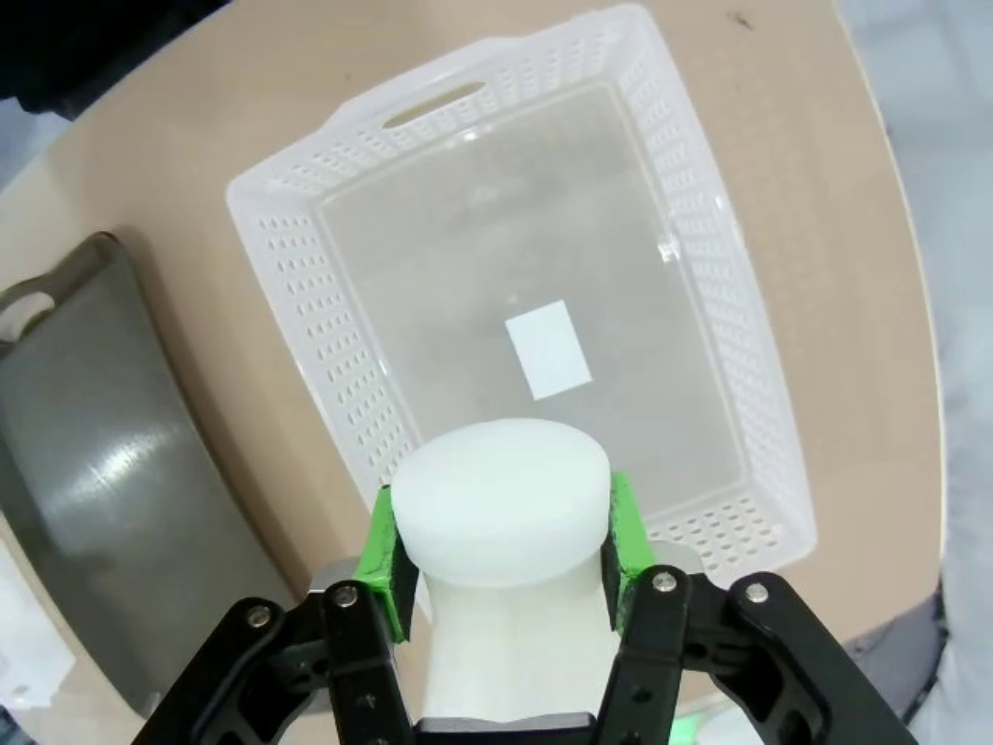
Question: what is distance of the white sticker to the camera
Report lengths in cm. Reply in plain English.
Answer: 32.1 centimeters.

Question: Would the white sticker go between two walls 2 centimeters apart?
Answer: nope

